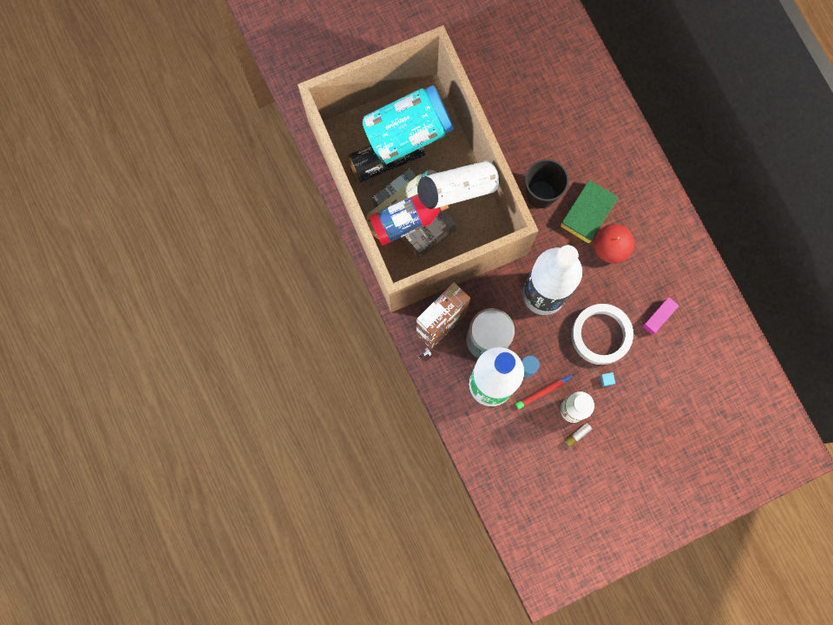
The block at (x=660, y=316) is how far from the surface at (x=390, y=66)? Give it in feet. No need to be exact. Answer: 2 ft
How far into the scene is the block at (x=660, y=316), counting from the camera? Give it in feet. No need to be exact. Answer: 6 ft
The surface at (x=671, y=569) and the can at (x=489, y=331): which one is nearer to the camera? Answer: the can at (x=489, y=331)
In this photo, does the marker at (x=542, y=391) lie less than 9 ft from the point the shot was taken from? Answer: yes
